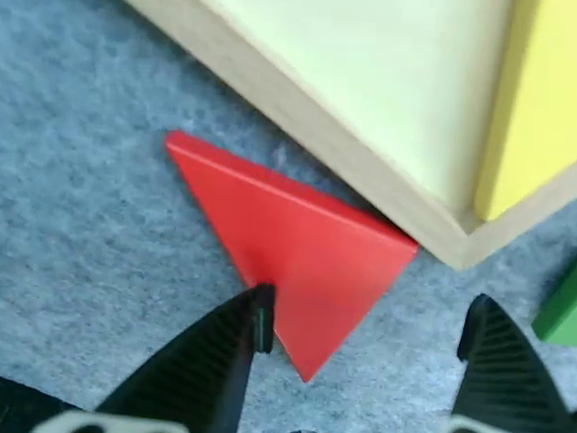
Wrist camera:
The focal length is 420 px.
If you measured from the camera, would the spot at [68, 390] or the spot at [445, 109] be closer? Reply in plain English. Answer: Weighing the spot at [68, 390] against the spot at [445, 109] for camera distance, the nearer is the spot at [445, 109].
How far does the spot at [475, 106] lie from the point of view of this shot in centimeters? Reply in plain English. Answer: The camera sees the spot at [475, 106] at a depth of 8.7 centimeters.
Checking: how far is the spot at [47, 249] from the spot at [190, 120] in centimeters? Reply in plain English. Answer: A straight line from the spot at [47, 249] to the spot at [190, 120] would be 5.9 centimeters long.
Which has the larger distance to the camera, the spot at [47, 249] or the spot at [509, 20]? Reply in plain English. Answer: Given the spot at [47, 249] and the spot at [509, 20], the farther one from the lens is the spot at [47, 249].
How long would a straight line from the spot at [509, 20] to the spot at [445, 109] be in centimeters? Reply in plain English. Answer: Between the spot at [509, 20] and the spot at [445, 109], the distance is 1.9 centimeters.
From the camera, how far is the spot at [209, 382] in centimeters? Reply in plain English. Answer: The spot at [209, 382] has a depth from the camera of 8.7 centimeters.
